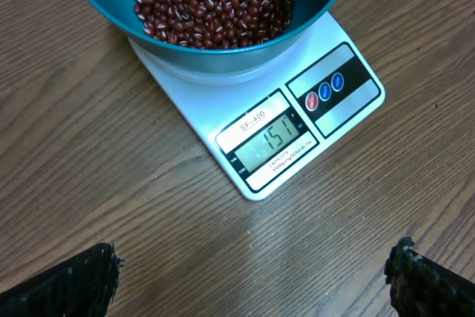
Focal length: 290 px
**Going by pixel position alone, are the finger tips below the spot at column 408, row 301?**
No.

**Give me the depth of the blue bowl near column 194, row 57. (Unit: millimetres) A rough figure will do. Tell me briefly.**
Maybe 151 millimeters.

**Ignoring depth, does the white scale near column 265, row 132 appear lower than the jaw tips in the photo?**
No.

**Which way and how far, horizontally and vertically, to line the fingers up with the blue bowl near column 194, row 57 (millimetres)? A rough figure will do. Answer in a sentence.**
The move is 33 millimeters left and 54 millimeters up.

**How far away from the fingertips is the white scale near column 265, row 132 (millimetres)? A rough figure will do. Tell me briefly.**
142 millimeters.

